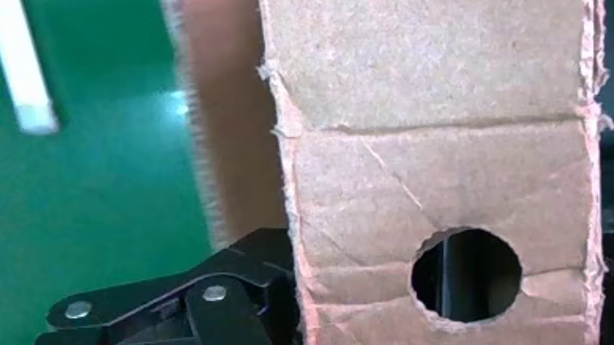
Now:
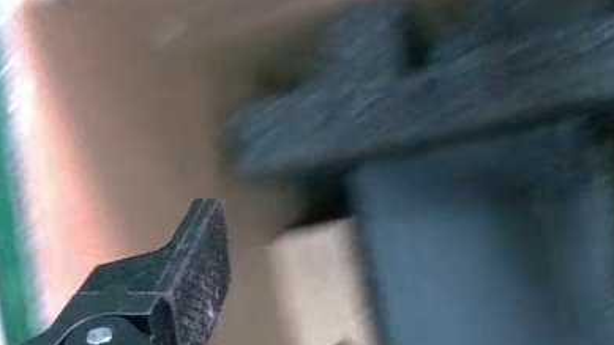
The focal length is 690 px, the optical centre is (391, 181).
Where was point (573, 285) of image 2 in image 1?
out of view
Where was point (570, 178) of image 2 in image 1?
out of view
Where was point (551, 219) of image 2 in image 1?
out of view
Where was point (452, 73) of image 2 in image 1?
out of view
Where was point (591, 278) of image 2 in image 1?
out of view
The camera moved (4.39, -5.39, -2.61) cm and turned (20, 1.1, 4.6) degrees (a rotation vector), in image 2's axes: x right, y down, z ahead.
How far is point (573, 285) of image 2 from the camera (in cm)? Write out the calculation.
Match in image 1: out of view, so can't triangulate
Estimated depth ≈ 45.6 cm
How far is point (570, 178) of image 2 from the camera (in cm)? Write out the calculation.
Match in image 1: out of view, so can't triangulate
Estimated depth ≈ 44.7 cm
